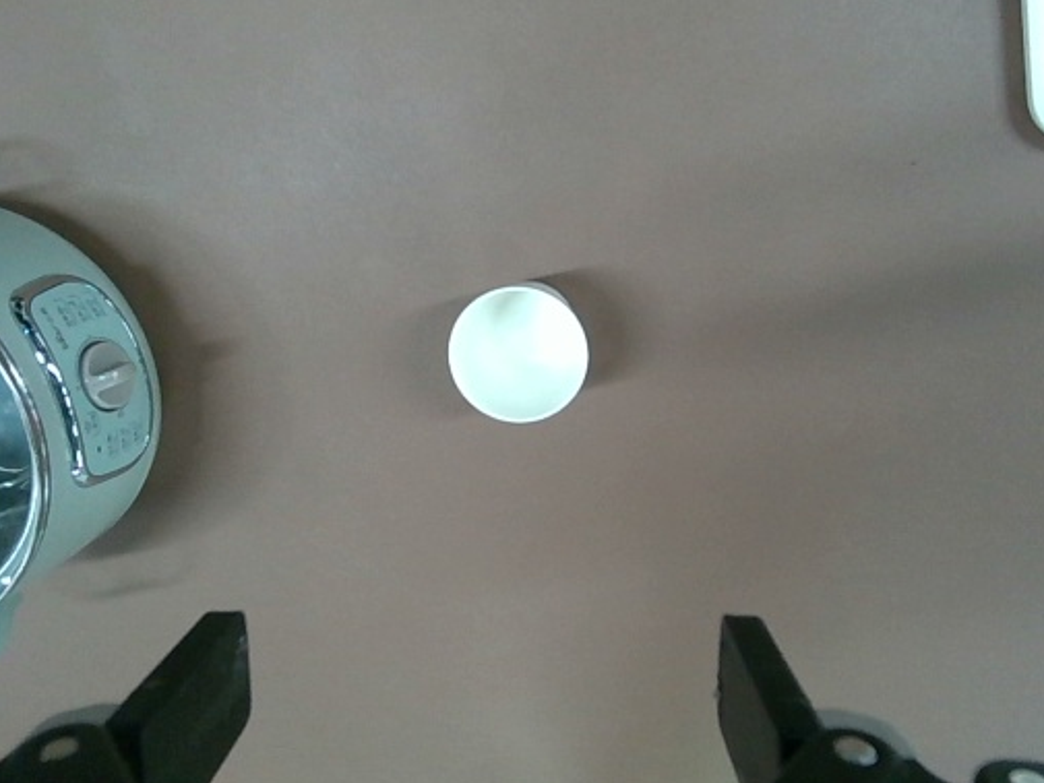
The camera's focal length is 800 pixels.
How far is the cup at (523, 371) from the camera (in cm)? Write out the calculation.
Actual span ~ 8.0 cm
Endpoints: (497, 291), (539, 418)
Apparent span = sqrt((539 - 497)**2 + (418 - 291)**2) = 134 px
Depth = focal length * actual span / apparent span = 800 * 8.0 / 134 = 47.8 cm
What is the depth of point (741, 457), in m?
0.531
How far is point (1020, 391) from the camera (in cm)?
50.7
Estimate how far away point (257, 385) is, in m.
0.543
